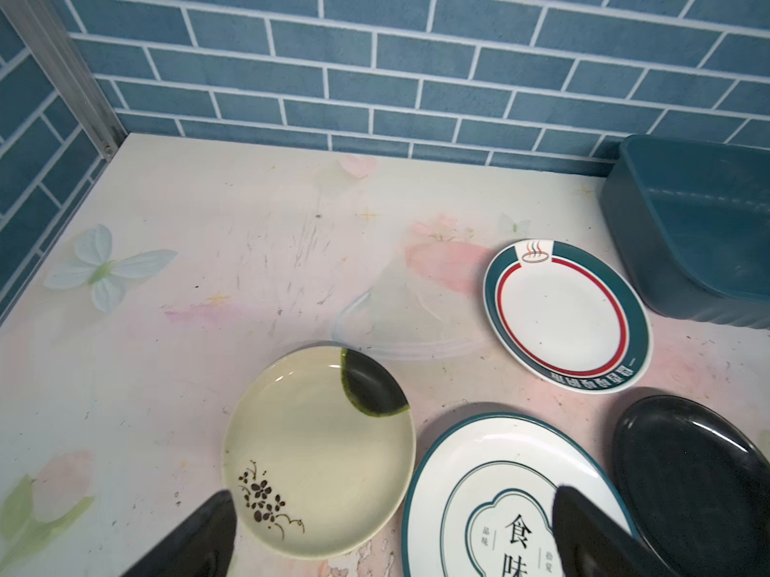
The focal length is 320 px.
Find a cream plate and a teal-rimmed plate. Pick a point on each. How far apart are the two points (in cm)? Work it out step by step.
Cream plate: pixel (319, 437), depth ≈ 27.7 cm
Teal-rimmed plate: pixel (566, 313), depth ≈ 36.7 cm
Offset in the image plane ≈ 27.8 cm
Depth offset = 36.7 - 27.7 = 9.0 cm
Straight-line distance = √(offset in the image plane² + depth offset²) = √(27.8² + 9.0²) = 29.2 cm
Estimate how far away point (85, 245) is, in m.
0.354
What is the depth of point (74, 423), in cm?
26.7
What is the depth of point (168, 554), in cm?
7.0
